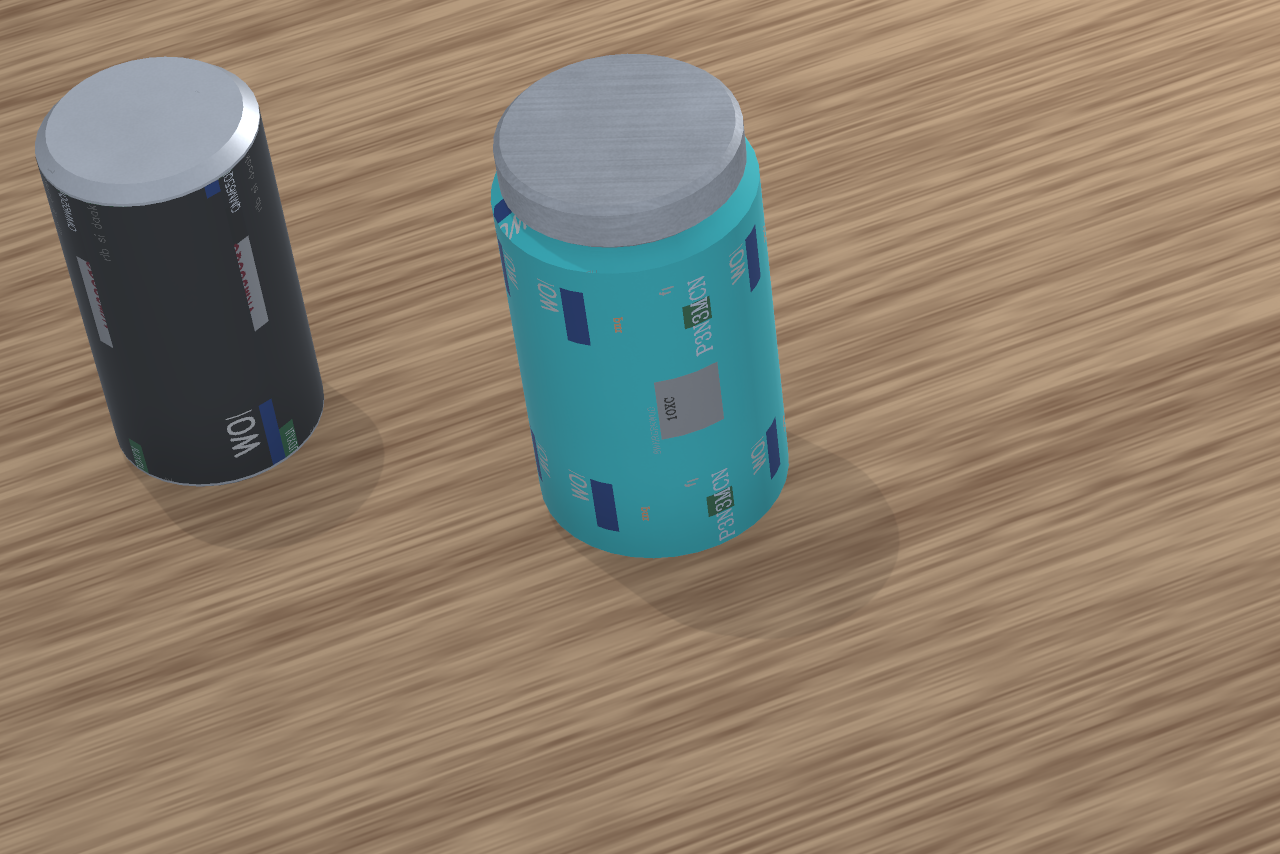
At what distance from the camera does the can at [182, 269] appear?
The distance from the camera to the can at [182, 269] is 1006 mm.
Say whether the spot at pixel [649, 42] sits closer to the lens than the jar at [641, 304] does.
No
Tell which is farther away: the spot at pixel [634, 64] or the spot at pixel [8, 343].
In terms of distance to the camera, between the spot at pixel [634, 64] and the spot at pixel [8, 343] the larger belongs to the spot at pixel [8, 343].
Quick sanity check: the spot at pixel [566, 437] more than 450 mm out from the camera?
Yes
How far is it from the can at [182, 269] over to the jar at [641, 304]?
From the can at [182, 269] to the jar at [641, 304] it is 144 mm.
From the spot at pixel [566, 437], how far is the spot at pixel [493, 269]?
Between the spot at pixel [566, 437] and the spot at pixel [493, 269], the distance is 145 mm.
